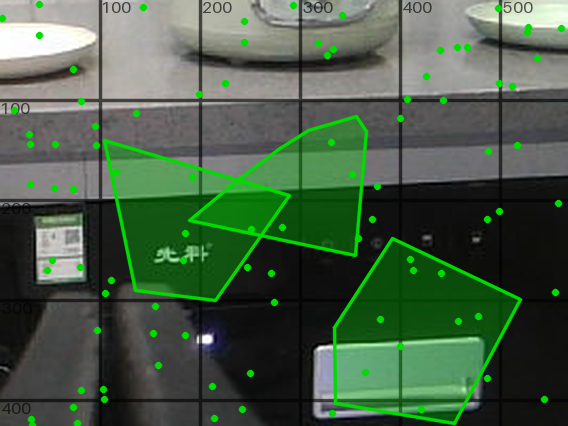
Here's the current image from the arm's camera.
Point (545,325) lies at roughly 1064mm from the camera.
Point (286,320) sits 997mm from the camera.
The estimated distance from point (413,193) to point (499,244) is 98mm.
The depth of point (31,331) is 938mm.
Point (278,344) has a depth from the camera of 1003mm.
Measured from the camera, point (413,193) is 985mm away.
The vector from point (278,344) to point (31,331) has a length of 229mm.
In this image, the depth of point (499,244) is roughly 1024mm.
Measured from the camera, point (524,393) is 1083mm away.
